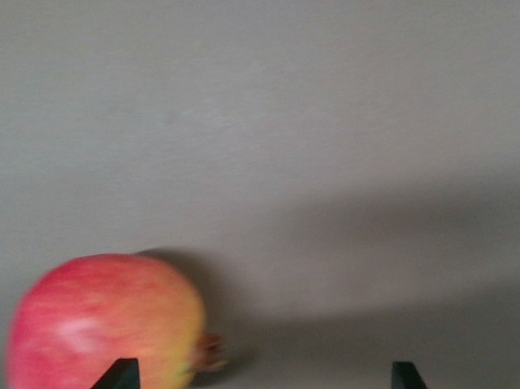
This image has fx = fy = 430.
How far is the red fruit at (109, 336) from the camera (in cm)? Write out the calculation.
True span ≈ 7.9 cm
Edges: (12, 328), (216, 346)
Apparent span = √((216 − 12)² + (346 − 328)²) = 205 px
Depth = focal length × true span / apparent span = 430 × 7.9 / 205 = 16.6 cm
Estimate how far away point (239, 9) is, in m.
0.210
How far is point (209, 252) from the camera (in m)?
0.224
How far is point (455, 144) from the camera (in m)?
0.209
